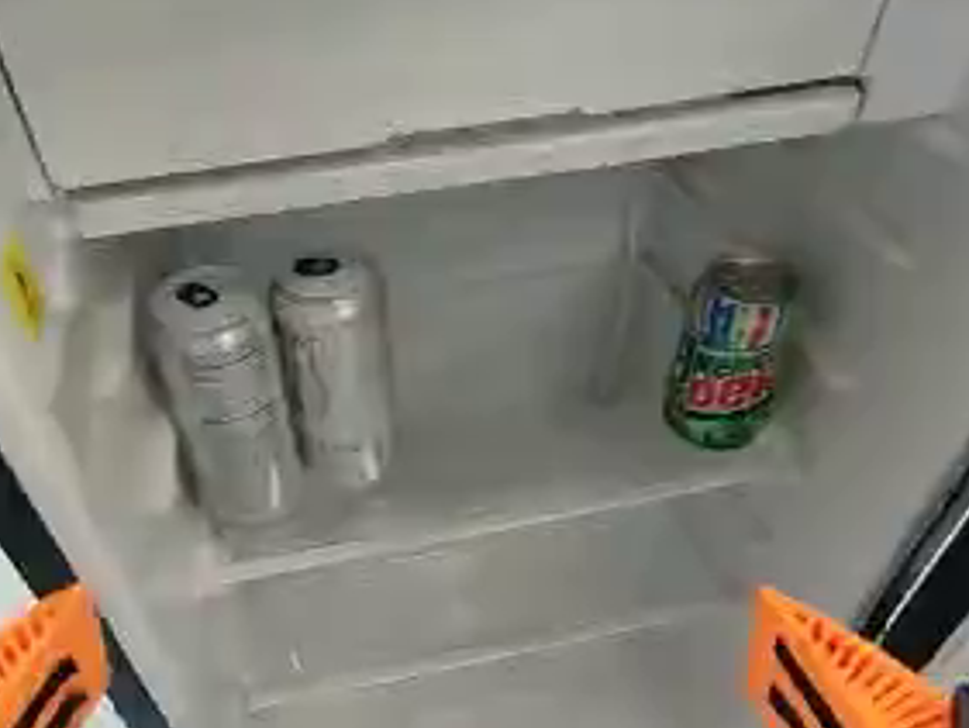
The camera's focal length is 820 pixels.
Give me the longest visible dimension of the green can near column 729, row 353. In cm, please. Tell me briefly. Along its longest axis, the green can near column 729, row 353 measures 12.6 cm.
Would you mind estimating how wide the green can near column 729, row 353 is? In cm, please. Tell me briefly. The real width of the green can near column 729, row 353 is roughly 6.0 cm.
